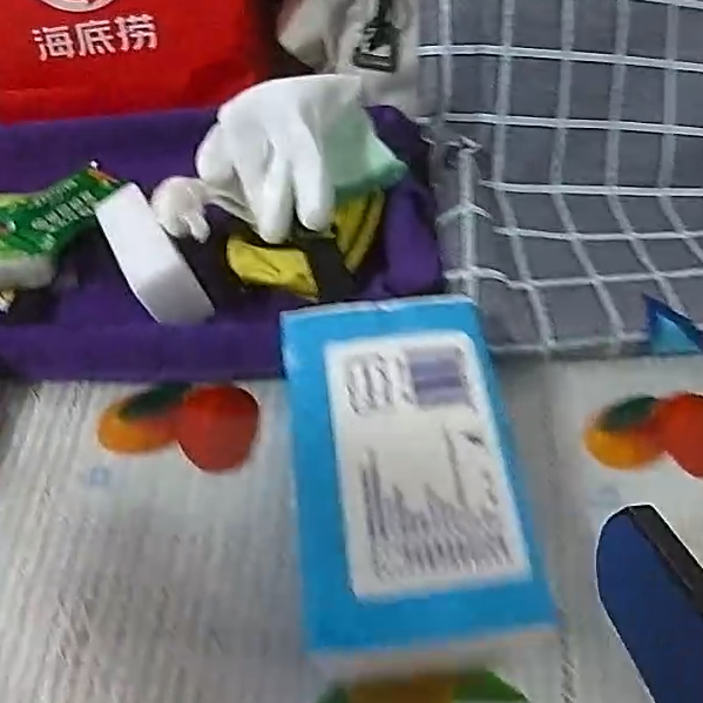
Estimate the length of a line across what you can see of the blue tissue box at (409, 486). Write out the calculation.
Real size ≈ 8.9 cm
Opposite edges: (292, 500), (523, 474)
Size in pixels = sqrt((523 - 292)^2 + (500 - 474)^2) = 232 px
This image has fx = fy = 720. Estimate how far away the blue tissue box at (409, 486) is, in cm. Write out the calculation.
Distance = focal length * real size / size in pixels = 720 * 8.9 / 232 = 27.6 cm
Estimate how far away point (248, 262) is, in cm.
40.0
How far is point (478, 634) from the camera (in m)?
0.224
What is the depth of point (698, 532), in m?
0.291
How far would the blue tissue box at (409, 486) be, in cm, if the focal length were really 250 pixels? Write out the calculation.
Distance = focal length * real size / size in pixels = 250 * 8.9 / 232 = 9.6 cm
